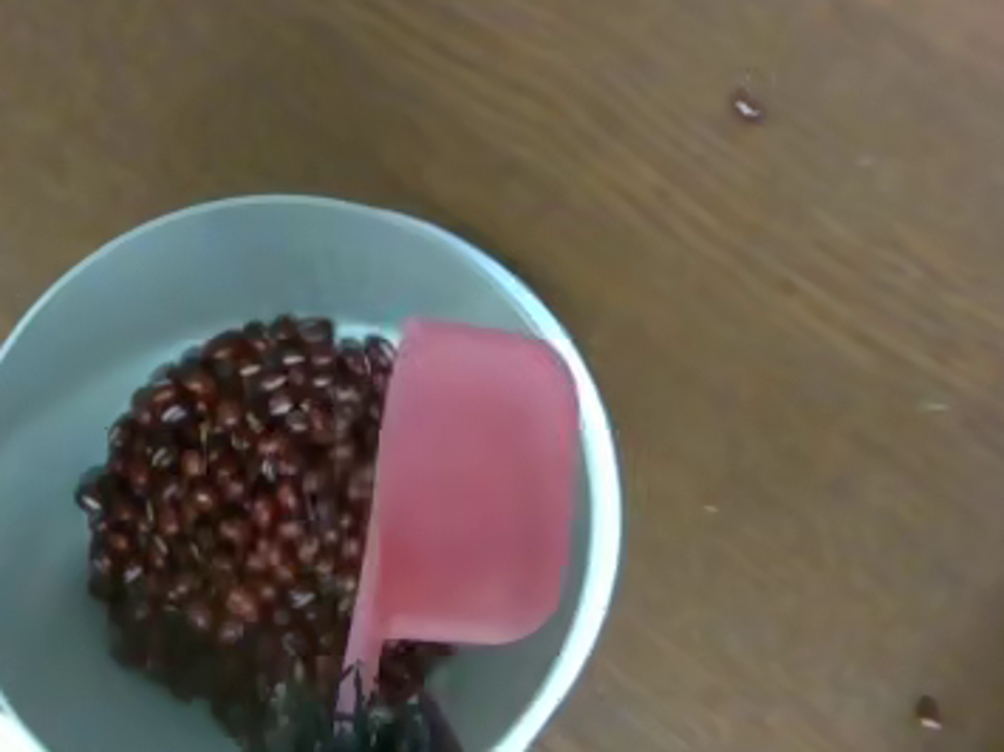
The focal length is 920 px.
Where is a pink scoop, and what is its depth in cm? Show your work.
Location: (465, 564)
Opposite edges: (451, 643), (500, 331)
Size in pixels = √((500 - 451)² + (643 - 331)²) = 316 px
True size ≈ 4.0 cm
Depth = focal length · true size / size in pixels = 920 · 4.0 / 316 = 11.6 cm
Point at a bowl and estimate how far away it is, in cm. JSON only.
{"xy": [261, 255], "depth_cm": 19.3}
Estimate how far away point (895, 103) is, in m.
0.279
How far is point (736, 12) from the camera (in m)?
0.286
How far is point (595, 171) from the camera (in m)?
0.275
